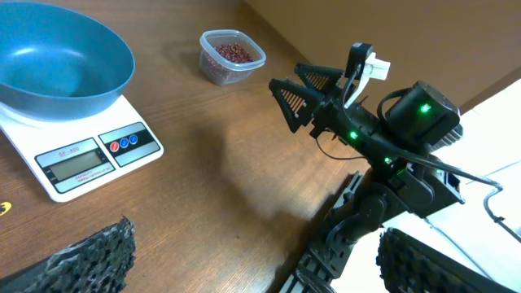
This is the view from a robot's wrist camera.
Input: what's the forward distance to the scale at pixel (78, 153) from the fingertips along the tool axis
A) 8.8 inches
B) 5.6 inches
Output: A
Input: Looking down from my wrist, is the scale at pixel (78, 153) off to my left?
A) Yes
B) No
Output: A
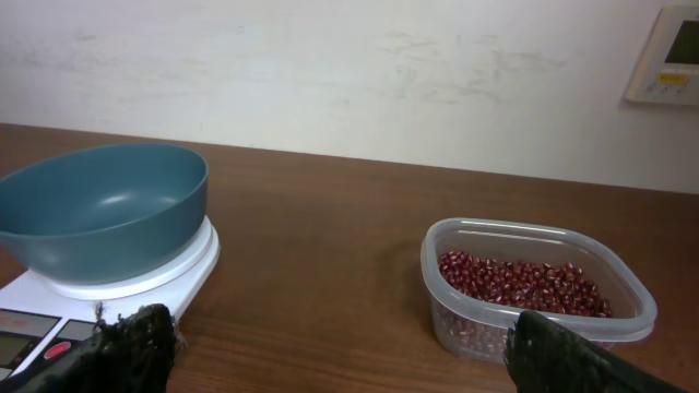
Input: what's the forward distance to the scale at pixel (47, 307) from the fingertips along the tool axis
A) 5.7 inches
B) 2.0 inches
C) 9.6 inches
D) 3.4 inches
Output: A
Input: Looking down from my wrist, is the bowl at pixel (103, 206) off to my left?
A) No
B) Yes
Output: B
